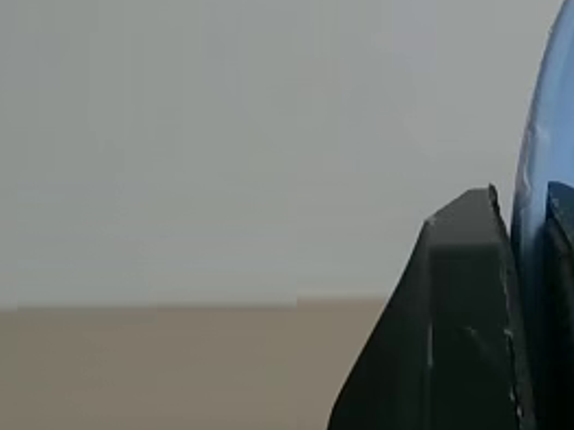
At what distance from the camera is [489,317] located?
0.069m

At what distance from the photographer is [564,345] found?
7.1cm

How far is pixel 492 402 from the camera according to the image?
0.208 ft

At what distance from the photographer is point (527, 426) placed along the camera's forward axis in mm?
62

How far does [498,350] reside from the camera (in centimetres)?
6.6
